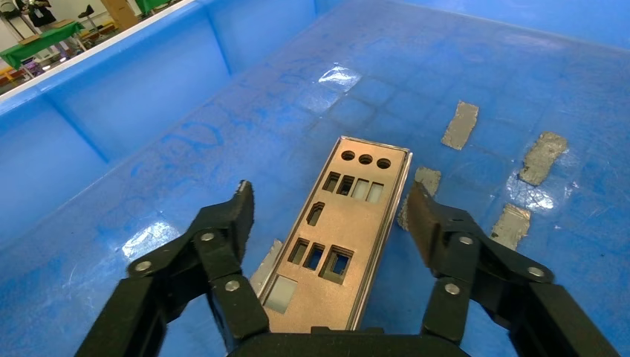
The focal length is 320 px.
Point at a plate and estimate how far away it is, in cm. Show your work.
Position in the image: (338, 238)
Edge pixels: (294, 225), (381, 253)
Size in the image = √((381 − 294)² + (253 − 225)²) = 91 px
Physical size ≈ 5.2 cm
Distance from the camera = focal length × physical size ÷ size in the image = 320 × 5.2 ÷ 91 = 18.3 cm
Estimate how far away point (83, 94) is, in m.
0.222
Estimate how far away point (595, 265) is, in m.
0.167
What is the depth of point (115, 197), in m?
0.240
